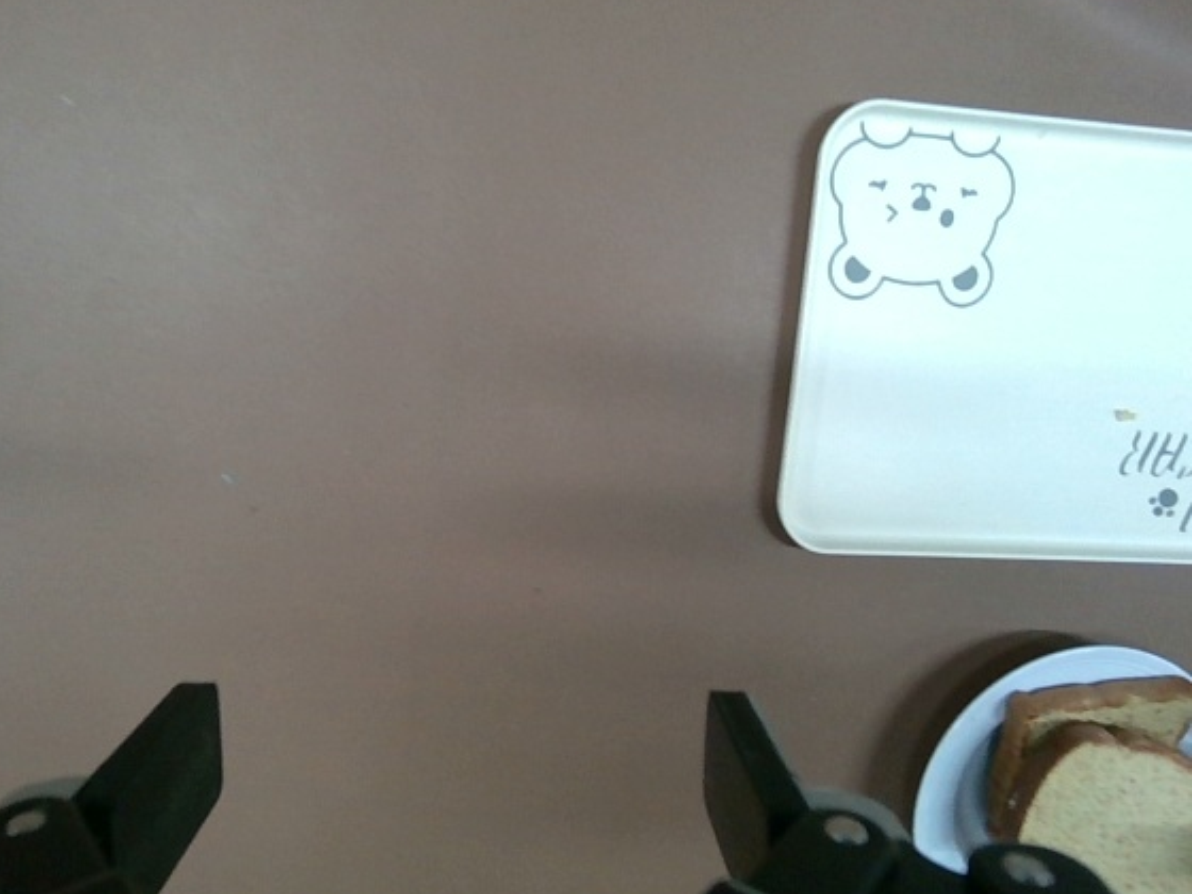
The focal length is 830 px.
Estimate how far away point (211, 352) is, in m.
0.46
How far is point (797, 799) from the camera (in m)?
0.12
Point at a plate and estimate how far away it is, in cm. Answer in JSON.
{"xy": [952, 788], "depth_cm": 52.2}
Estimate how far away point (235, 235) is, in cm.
44.9
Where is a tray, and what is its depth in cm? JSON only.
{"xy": [990, 388], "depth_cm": 50.8}
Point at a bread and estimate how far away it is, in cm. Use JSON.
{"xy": [1103, 792], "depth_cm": 48.3}
